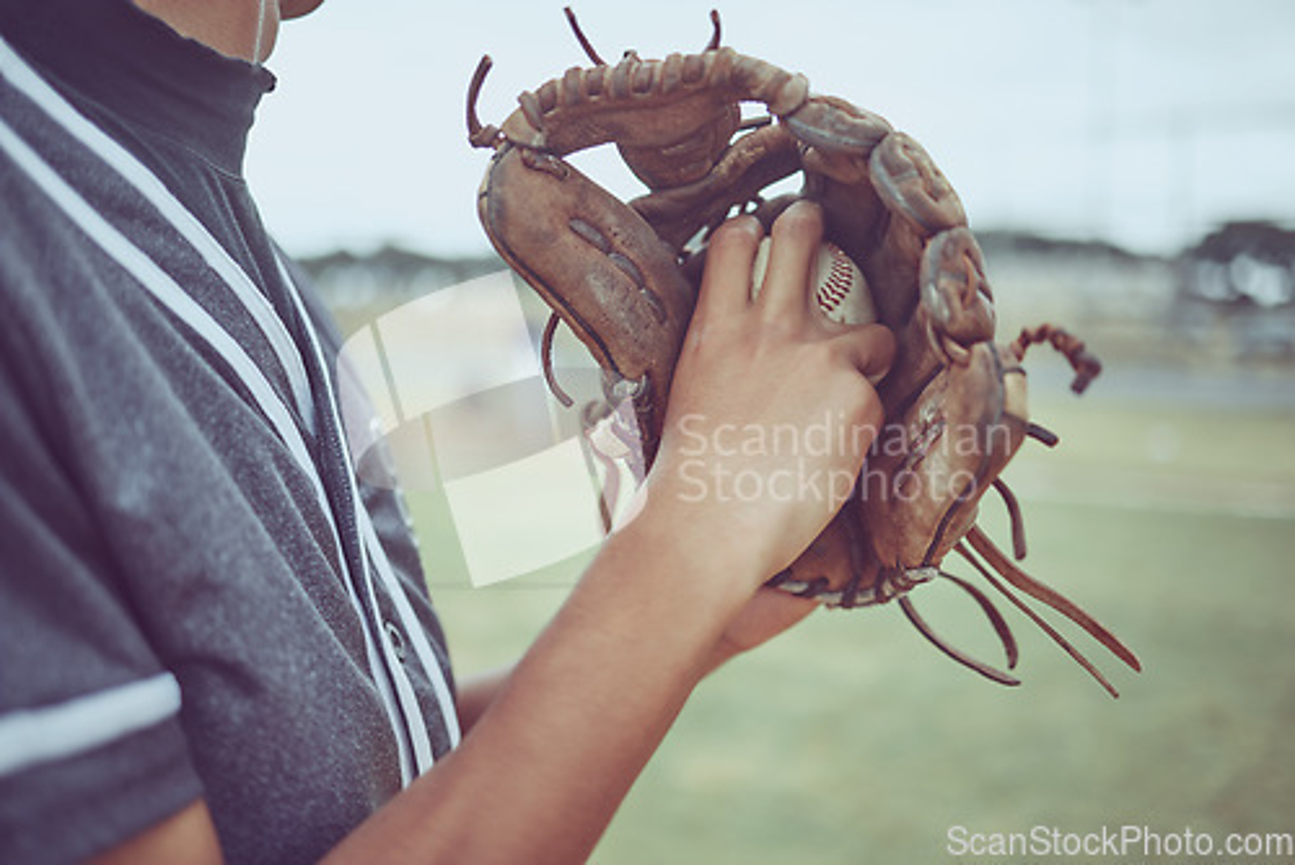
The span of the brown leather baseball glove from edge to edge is 7.6 inches.
